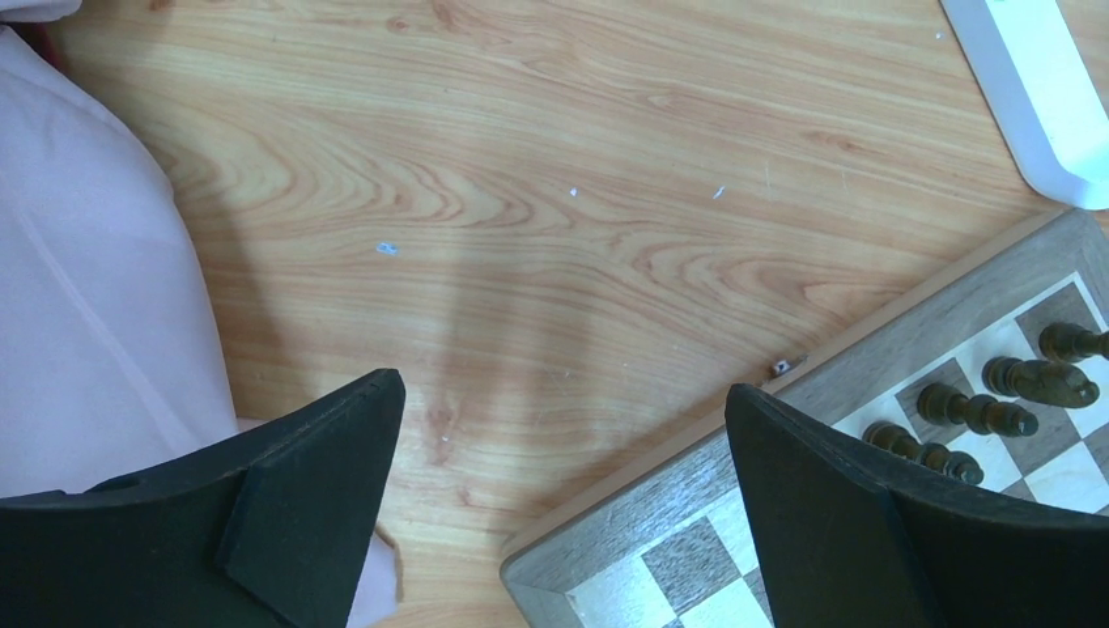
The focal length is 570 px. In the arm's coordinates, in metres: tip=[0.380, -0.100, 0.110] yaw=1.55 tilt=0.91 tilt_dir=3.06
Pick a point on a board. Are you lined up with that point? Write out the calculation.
Board: at (637, 559)
Spot straight below the gripper: (546, 371)
Error right in the picture ≈ 0.037 m
Error up in the picture ≈ -0.073 m
Picture right, in the arm's axes = (cos(yaw), sin(yaw)) = (cos(1.55), sin(1.55)) = (0.021, 1.000)
Picture up, in the arm's axes = (-sin(yaw), cos(yaw)) = (-1.000, 0.021)
Move = error right × picture right + error up × picture up = 0.037 × (0.021, 1.000) + (-0.073) × (-1.000, 0.021) = (0.074, 0.035) m
Goal = tip + move = (0.380, -0.100) + (0.074, 0.035) = (0.454, -0.065) m
Length of the move = √(0.074² + 0.035²) = 0.082 m
Lined up (within 0.02 m)? 0.082 ≥ 0.02, so no
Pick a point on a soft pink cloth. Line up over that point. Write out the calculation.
Soft pink cloth: at (113, 376)
Spot straight below the gripper: (546, 371)
Error right in the picture ≈ -0.146 m
Error up in the picture ≈ -0.002 m
Picture right, in the arm's axes = (cos(yaw), sin(yaw)) = (cos(1.55), sin(1.55)) = (0.021, 1.000)
Picture up, in the arm's axes = (-sin(yaw), cos(yaw)) = (-1.000, 0.021)
Move = error right × picture right + error up × picture up = -0.146 × (0.021, 1.000) + (-0.002) × (-1.000, 0.021) = (-0.001, -0.146) m
Goal = tip + move = (0.380, -0.100) + (-0.001, -0.146) = (0.379, -0.246) m
Length of the move = √((-0.001)² + (-0.146)²) = 0.146 m
Lined up to begin with (within 0.02 m)? 0.146 ≥ 0.02, so no
